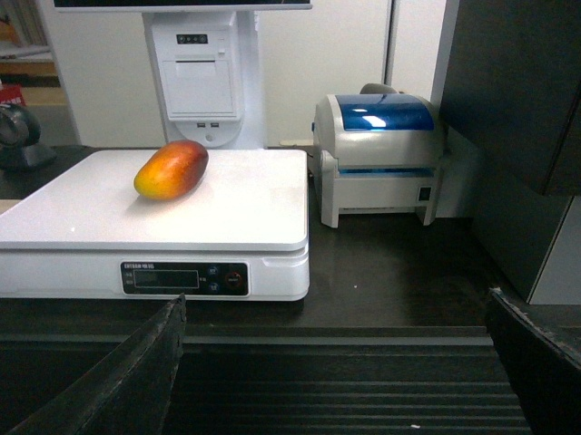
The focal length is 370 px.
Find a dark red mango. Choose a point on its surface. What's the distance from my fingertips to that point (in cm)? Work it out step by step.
Where the fingertips would meet: at (332, 308), depth ~ 10.1 cm
Dark red mango: at (172, 169), depth ~ 42.0 cm
Ahead = object depth - fingertip depth = 42.0 - 10.1 = 31.9 cm
Right of the fingertips ~ -15.5 cm
Down from the fingertips ~ -8.6 cm
Distance = sqrt(ahead**2 + right**2 + down**2) = sqrt(31.9**2 + (-15.5)**2 + (-8.6)**2) = 36.5 cm
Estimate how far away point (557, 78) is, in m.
0.266
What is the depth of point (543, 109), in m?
0.281
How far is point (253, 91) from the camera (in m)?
0.628
